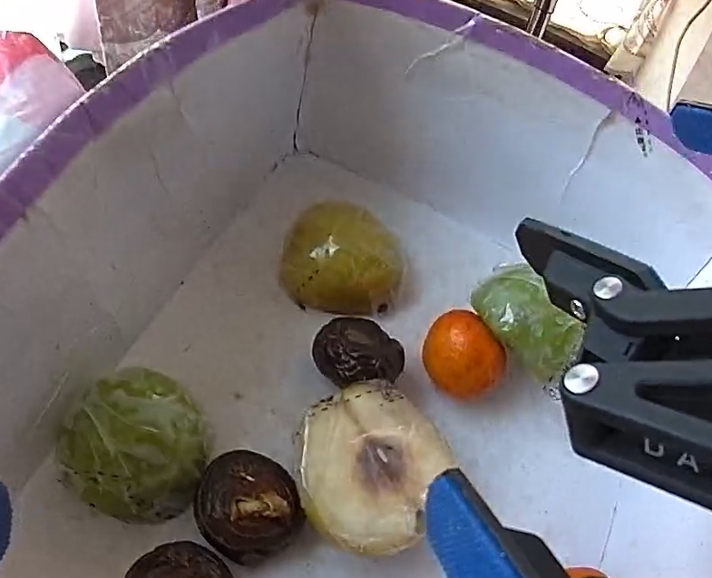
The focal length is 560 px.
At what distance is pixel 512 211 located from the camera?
11.82 inches

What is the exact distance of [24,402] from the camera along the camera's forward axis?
6.51 inches

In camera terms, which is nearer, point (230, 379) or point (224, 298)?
point (230, 379)

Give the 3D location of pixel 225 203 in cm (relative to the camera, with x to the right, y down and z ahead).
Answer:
(-6.3, -4.2, 26.6)

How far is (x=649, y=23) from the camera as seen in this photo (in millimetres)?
1313

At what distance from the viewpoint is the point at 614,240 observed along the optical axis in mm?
283

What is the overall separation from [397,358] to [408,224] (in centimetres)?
9.8

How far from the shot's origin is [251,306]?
0.836ft

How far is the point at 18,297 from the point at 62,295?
25mm

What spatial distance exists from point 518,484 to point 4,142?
0.241m

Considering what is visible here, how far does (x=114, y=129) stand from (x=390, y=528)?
0.530 feet

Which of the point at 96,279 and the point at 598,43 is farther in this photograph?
the point at 598,43

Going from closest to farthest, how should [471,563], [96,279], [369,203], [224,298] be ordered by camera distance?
[471,563] → [96,279] → [224,298] → [369,203]

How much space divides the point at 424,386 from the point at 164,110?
16.0cm

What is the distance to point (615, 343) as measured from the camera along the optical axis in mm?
108

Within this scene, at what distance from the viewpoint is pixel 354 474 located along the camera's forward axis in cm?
18.4

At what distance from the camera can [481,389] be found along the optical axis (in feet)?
0.754

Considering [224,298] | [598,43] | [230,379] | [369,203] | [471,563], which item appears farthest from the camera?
[598,43]

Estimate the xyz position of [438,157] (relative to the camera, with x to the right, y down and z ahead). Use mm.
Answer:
(46, -70, 296)

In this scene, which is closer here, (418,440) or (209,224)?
(418,440)

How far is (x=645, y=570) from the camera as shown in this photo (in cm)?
22.3

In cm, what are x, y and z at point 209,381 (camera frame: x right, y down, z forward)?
(-6.2, 3.9, 22.9)
